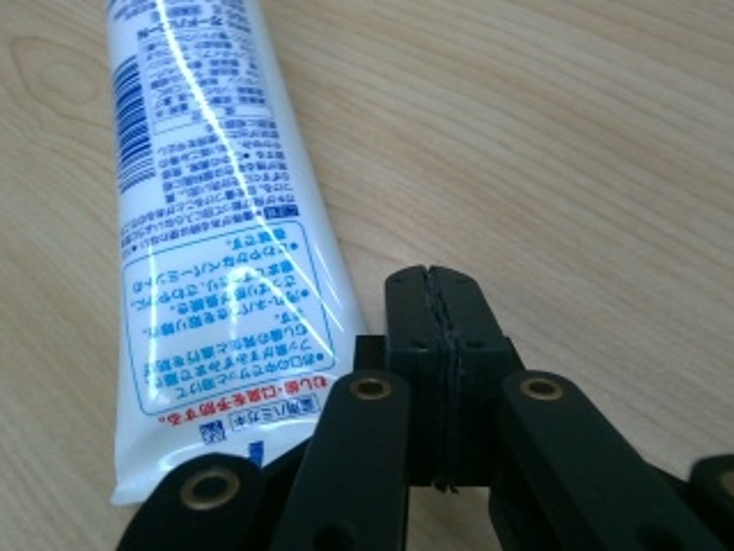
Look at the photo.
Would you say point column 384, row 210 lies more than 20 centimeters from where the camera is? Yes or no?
no
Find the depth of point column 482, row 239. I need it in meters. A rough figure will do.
0.13 meters
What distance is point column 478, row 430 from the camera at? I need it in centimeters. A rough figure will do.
8 centimeters
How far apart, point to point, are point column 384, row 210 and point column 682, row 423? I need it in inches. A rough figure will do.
3 inches
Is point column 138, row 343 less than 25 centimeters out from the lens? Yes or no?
yes
